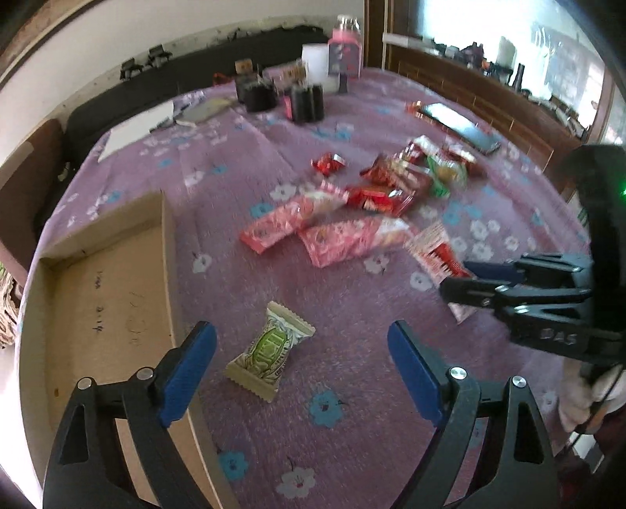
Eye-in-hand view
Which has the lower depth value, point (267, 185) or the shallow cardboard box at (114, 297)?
shallow cardboard box at (114, 297)

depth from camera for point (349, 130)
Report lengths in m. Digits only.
0.306

